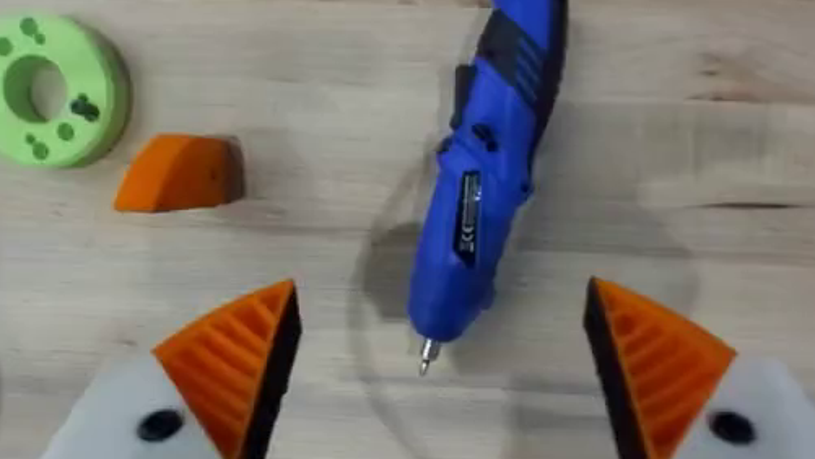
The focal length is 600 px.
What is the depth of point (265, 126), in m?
0.35
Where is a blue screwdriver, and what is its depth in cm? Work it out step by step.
Location: (508, 85)
Edges: (439, 167), (533, 188)
Size in the image = sqrt((533 - 439)**2 + (188 - 167)**2) = 96 px
Physical size ~ 5.2 cm
Depth = focal length * physical size / size in the image = 600 * 5.2 / 96 = 32.5 cm
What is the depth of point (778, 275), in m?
0.35
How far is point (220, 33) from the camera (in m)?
0.35
